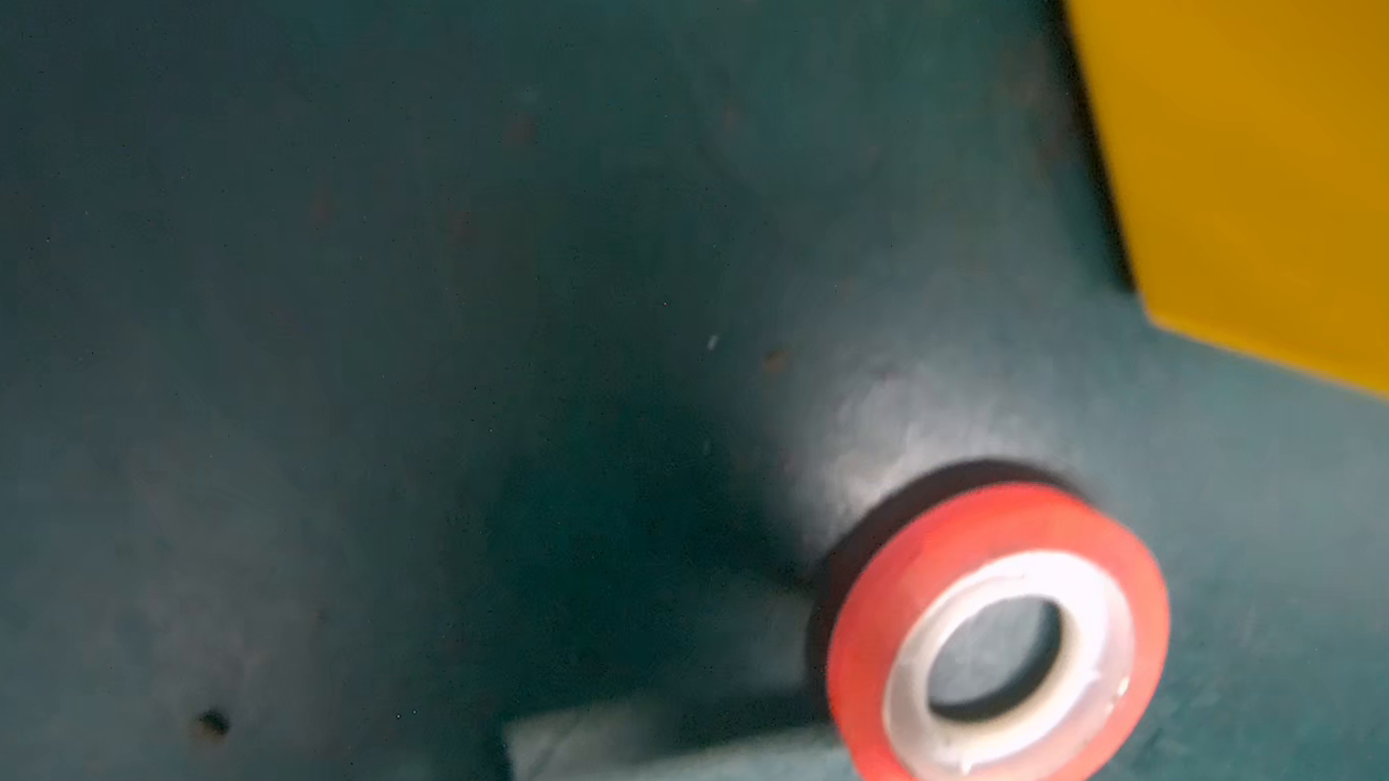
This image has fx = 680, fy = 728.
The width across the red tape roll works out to 2 inches.
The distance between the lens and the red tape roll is 3 inches.
